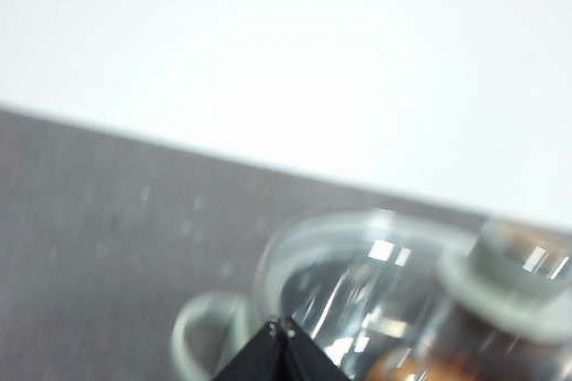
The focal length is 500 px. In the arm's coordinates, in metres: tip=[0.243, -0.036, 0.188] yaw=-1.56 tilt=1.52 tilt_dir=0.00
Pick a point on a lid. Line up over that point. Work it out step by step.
Lid: pixel (362, 270)
Spot straight below the gripper: below the picture
Gap right in the picture: about 0.076 m
Gap up in the picture: about 0.195 m
Picture right, in the arm's axes = (cos(yaw), sin(yaw)) = (cos(-1.56), sin(-1.56)) = (0.011, -1.000)
Picture up, in the arm's axes = (-sin(yaw), cos(yaw)) = (1.000, 0.011)
Move = gap right * picture right + gap up * picture up = 0.076 * (0.011, -1.000) + 0.195 * (1.000, 0.011) = (0.196, -0.074) m
New position = tip + move = (0.243, -0.036) + (0.196, -0.074) = (0.439, -0.110) m
Length of the move = sqrt(0.196^2 + (-0.074)^2) = 0.210 m
Lined up before moving (within 0.02 m)? 0.210 >= 0.02, so no
